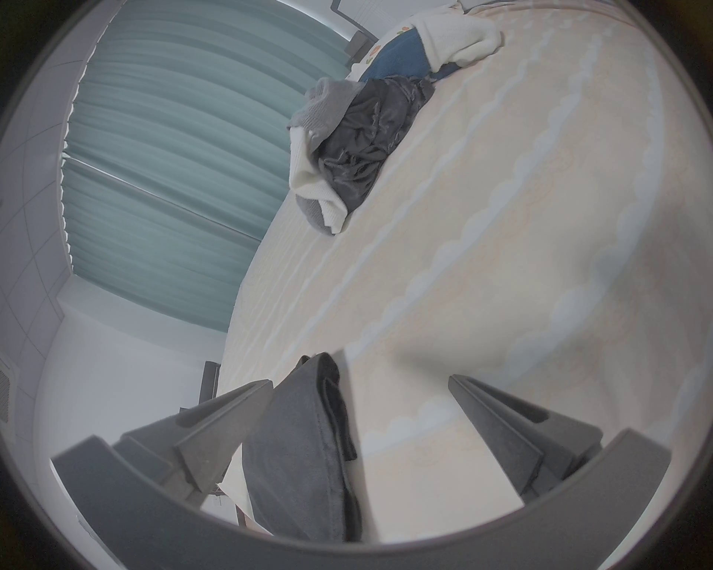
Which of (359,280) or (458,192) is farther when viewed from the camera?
(359,280)

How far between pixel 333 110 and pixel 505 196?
23.7 cm

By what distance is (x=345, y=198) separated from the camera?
0.244 metres

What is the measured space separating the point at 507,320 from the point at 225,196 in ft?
5.919

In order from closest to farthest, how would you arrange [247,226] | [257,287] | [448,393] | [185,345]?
1. [448,393]
2. [257,287]
3. [247,226]
4. [185,345]

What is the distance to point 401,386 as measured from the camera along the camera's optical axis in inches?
4.61

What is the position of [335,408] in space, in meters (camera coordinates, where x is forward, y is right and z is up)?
(0.142, -0.017, -0.101)

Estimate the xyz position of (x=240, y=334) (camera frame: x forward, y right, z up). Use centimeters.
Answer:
(70.3, -47.0, -19.8)

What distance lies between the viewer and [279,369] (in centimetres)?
28.2

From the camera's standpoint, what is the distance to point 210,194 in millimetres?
1227

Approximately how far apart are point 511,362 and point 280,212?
1.139 m

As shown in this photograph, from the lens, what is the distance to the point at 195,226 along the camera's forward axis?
1352mm

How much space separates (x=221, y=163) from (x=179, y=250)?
0.954 metres

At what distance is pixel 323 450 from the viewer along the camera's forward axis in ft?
0.399

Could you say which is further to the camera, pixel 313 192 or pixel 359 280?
pixel 313 192

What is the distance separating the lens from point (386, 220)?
0.191 metres

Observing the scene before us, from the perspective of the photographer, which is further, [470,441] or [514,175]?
[514,175]

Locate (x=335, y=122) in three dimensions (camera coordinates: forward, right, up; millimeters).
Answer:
(207, -28, 216)

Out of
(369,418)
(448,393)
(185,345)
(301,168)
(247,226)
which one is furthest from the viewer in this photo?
(185,345)

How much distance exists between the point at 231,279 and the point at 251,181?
1.070 m

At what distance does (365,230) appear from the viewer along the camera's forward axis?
21.7 centimetres

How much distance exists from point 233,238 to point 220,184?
0.494 meters

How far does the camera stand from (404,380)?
11.7cm
